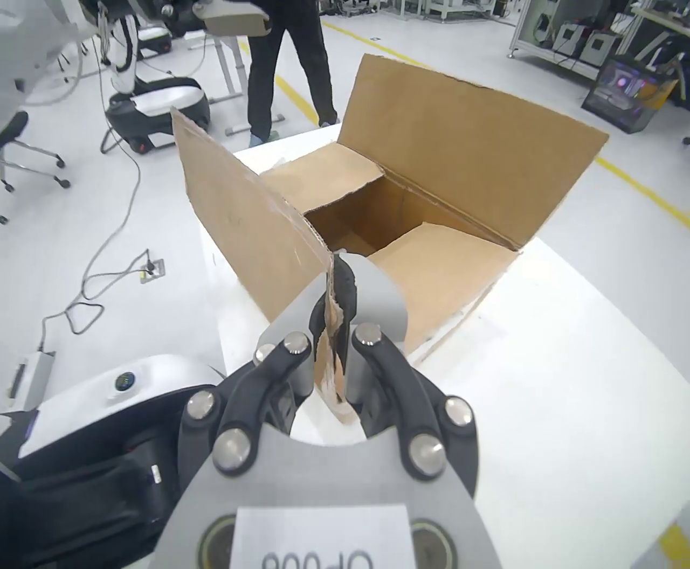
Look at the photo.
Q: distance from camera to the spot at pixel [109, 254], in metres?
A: Approx. 1.369 m.
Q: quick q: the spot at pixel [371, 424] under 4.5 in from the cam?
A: Yes.
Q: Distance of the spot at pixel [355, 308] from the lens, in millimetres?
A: Approx. 98 mm.
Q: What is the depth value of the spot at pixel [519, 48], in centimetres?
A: Approx. 236.4 cm.
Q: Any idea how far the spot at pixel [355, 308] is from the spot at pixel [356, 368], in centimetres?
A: Approx. 2.2 cm.
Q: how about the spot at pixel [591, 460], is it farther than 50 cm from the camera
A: No.
